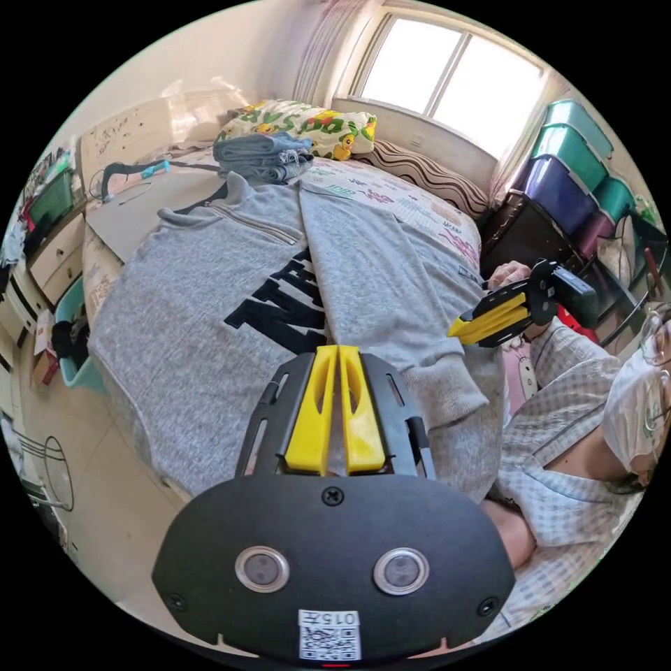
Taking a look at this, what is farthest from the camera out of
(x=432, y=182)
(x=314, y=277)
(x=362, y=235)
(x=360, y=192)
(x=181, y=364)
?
(x=432, y=182)

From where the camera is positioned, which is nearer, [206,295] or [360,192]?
[206,295]

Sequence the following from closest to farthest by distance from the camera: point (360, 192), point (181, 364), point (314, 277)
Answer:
point (181, 364) < point (314, 277) < point (360, 192)

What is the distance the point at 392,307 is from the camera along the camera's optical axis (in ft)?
0.992

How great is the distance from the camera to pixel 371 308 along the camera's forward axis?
290mm

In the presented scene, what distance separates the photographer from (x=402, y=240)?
438mm

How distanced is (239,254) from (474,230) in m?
1.296

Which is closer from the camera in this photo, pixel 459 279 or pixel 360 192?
pixel 459 279

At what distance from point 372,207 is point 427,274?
299 mm

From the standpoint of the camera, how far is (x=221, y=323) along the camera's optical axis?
0.738 feet

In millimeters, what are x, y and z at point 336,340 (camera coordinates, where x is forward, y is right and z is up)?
(239, -1, 2)

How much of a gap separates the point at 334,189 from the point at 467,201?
1240 mm

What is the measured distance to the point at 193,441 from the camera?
156mm

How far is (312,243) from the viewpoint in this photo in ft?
1.090

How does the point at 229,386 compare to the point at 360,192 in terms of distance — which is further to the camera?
the point at 360,192

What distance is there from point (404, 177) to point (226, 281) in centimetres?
166.1

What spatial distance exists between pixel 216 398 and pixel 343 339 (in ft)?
0.544

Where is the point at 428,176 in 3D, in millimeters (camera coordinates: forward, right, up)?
(1101, 713, 1288)

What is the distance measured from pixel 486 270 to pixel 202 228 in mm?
1486

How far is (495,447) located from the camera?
0.202 meters

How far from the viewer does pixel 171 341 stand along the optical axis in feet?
0.659

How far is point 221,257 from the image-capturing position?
0.283 m

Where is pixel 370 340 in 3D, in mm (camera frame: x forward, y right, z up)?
(258, 44, 3)
